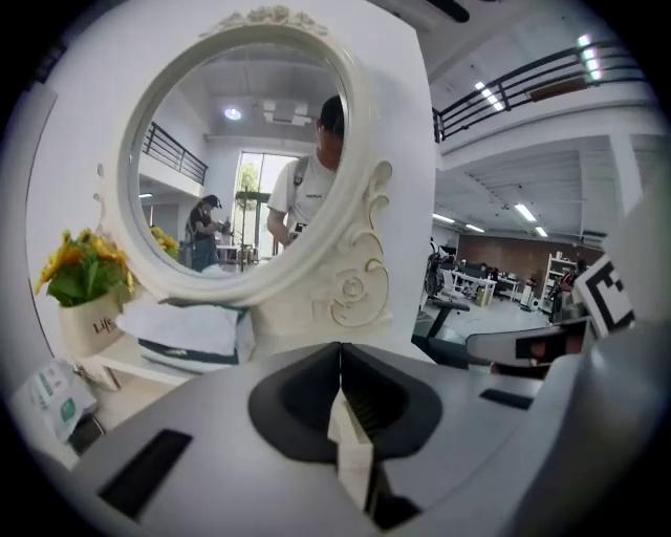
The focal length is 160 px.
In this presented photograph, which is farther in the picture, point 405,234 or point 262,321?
point 405,234

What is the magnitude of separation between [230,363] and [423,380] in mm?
193

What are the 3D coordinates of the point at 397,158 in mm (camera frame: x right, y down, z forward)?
(131, -237, 292)

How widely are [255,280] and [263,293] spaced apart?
0.023m

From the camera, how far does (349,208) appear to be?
9.40 inches

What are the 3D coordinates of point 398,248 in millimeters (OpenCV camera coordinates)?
(137, -44, 338)

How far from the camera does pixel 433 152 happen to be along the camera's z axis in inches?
12.58

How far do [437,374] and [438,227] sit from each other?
18.586ft

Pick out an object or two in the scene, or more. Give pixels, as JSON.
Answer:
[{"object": "oval mirror", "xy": [241, 158]}]

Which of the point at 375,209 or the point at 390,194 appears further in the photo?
the point at 390,194

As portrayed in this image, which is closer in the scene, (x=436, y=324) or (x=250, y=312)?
(x=250, y=312)

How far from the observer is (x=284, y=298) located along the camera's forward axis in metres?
0.250

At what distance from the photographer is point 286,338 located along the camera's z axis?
10.27 inches

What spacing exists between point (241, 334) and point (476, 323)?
403.2cm

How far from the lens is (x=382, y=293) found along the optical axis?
0.293 m

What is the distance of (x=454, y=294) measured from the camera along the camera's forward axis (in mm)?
3583

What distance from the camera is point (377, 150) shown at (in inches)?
10.80

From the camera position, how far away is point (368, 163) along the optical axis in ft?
0.759
